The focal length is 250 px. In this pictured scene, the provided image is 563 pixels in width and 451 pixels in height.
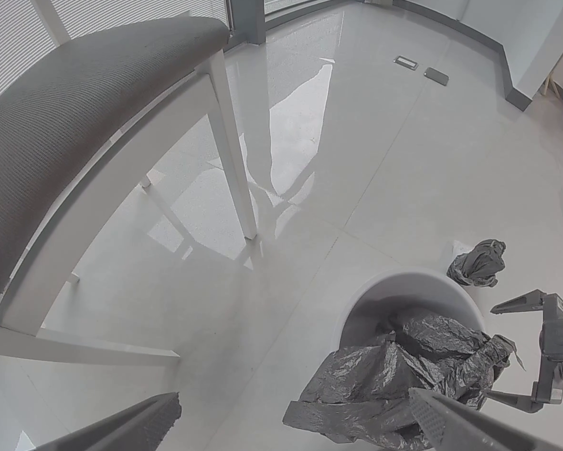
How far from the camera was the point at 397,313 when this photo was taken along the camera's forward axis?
13.22 inches

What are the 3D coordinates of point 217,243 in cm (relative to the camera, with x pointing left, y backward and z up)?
(15.2, -58.2, -4.0)

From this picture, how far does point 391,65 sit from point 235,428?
152.4 cm

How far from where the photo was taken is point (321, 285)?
1.733ft

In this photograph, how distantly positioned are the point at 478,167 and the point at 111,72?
1011 millimetres

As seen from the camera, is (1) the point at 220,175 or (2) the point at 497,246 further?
(1) the point at 220,175

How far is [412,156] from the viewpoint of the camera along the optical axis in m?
0.740

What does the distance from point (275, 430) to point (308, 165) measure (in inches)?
25.94

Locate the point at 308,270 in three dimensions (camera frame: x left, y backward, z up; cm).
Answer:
(-6.0, -54.6, -10.0)

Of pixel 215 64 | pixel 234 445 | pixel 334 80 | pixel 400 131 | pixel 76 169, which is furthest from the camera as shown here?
pixel 334 80

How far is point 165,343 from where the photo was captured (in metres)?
0.461

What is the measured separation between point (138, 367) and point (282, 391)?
0.321 meters

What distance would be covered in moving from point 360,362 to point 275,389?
0.276 m

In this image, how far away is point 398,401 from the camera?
0.716ft

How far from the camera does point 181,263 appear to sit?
557mm

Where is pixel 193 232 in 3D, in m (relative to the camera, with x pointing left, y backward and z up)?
(0.217, -0.598, -0.014)

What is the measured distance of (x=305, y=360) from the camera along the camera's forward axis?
17.54 inches

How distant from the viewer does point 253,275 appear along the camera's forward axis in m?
0.540

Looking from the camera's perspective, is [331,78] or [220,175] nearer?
[220,175]

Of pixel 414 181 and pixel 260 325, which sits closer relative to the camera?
pixel 260 325

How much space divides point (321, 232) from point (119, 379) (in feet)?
1.913

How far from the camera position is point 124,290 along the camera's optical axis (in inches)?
20.51

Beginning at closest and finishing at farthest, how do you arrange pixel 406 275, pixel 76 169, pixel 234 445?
pixel 76 169
pixel 406 275
pixel 234 445
